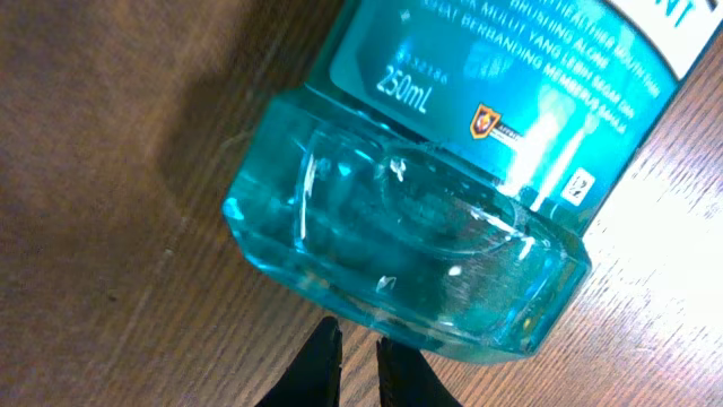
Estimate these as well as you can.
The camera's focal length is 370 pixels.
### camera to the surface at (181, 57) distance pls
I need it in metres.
The surface at (181, 57) sits about 0.095 metres away.

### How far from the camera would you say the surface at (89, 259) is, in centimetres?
Close to 10.4 centimetres.

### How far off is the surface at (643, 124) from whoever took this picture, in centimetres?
Around 7.9 centimetres.

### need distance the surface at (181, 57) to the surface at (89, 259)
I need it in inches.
I'd say 2.5 inches.

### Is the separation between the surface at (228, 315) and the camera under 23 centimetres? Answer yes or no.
Yes.

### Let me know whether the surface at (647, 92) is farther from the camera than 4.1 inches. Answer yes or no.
No.

